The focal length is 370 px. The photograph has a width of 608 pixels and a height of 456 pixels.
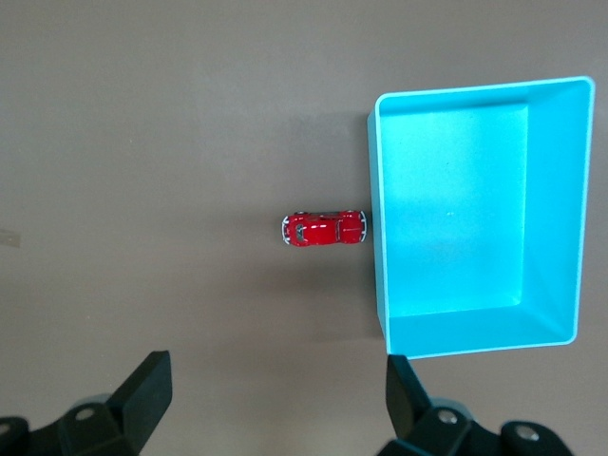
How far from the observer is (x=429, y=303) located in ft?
1.814

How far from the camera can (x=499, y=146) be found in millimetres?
510

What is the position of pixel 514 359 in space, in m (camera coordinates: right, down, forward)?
(0.328, 0.205, 0.574)

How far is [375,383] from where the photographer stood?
22.73 inches

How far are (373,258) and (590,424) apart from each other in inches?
18.24

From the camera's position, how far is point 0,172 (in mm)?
502

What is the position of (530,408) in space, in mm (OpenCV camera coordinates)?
(364, 290, 591)

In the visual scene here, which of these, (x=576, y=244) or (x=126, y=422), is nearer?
(x=126, y=422)

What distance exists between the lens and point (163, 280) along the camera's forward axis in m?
0.537

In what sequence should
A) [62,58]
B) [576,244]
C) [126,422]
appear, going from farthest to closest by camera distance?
[62,58] → [576,244] → [126,422]

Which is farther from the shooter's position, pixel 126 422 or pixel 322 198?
pixel 322 198

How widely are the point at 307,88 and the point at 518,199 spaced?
33.8 cm

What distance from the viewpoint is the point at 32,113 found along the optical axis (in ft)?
1.602

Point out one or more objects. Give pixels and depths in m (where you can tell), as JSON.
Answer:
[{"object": "car", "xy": [325, 228], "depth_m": 0.488}, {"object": "box wall", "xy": [377, 256]}]

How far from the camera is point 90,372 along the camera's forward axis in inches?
22.19

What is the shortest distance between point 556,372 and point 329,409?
367 mm

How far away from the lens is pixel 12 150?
1.630 ft

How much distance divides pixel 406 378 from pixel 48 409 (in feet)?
2.198
